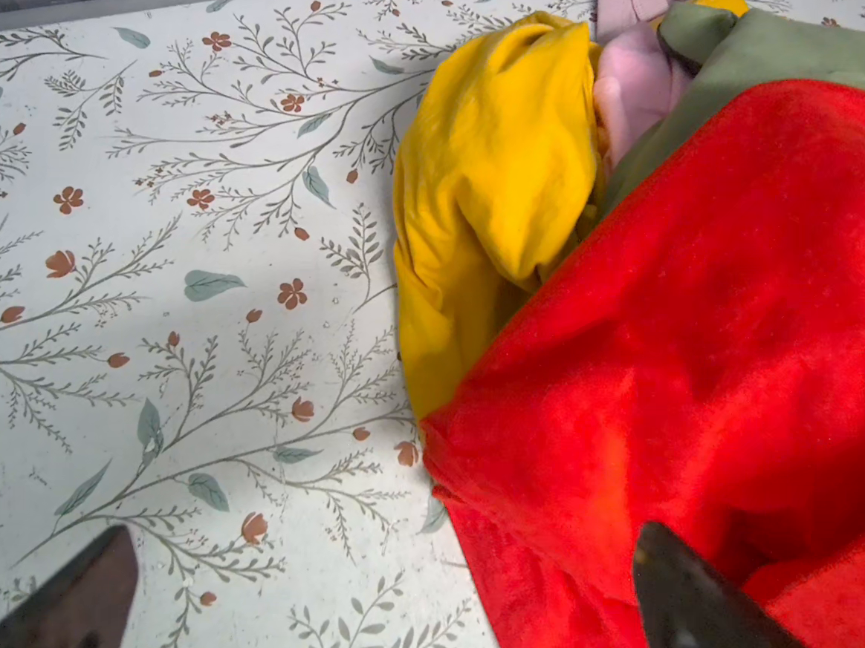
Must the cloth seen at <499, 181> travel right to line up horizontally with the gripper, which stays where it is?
no
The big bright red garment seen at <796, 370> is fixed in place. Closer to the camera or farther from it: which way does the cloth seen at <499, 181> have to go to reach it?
closer
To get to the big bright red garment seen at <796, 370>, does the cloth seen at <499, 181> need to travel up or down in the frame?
down
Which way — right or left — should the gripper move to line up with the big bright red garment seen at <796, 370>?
right
